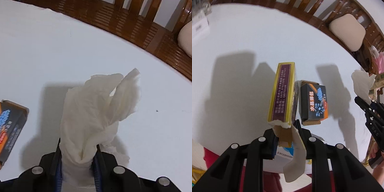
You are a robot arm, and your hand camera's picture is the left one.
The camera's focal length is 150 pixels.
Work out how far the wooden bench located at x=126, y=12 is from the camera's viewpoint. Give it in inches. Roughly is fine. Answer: 37 inches or so.
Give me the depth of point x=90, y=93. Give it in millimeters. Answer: Depth: 115 millimeters.
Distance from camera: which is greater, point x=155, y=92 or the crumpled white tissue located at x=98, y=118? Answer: That's point x=155, y=92.
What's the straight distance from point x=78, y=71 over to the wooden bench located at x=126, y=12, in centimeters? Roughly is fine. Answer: Around 94 centimeters, point to point.
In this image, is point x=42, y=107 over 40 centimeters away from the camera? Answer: No.
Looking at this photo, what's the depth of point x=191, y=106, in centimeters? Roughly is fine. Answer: Roughly 25 centimeters.
